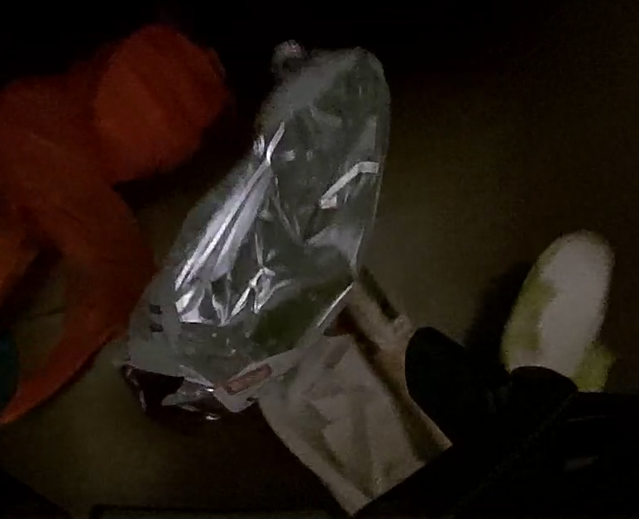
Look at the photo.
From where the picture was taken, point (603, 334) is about 30 cm away.
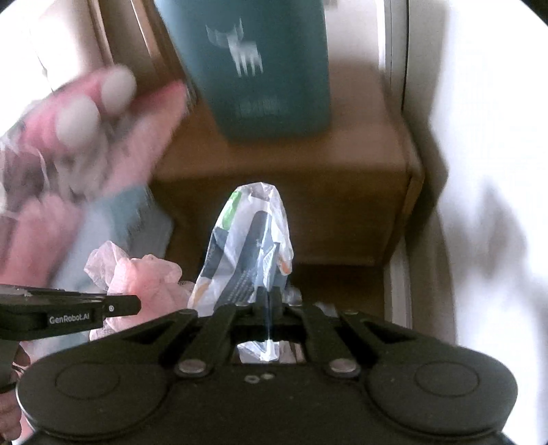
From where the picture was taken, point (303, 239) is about 56 cm away.
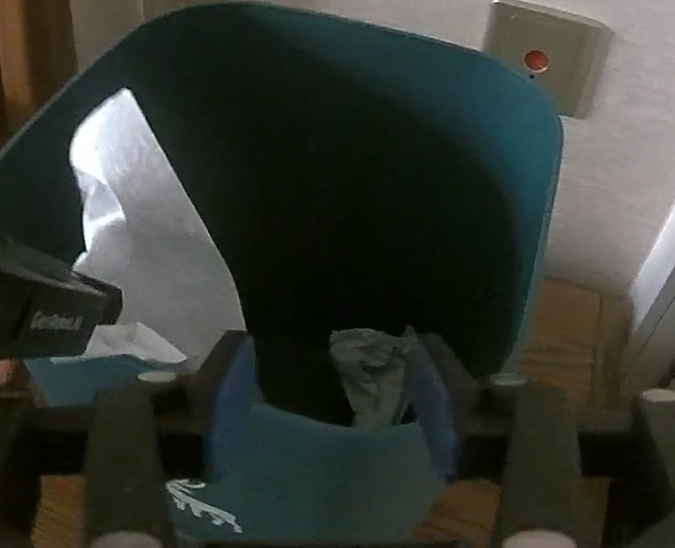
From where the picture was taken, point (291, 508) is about 24 cm away.
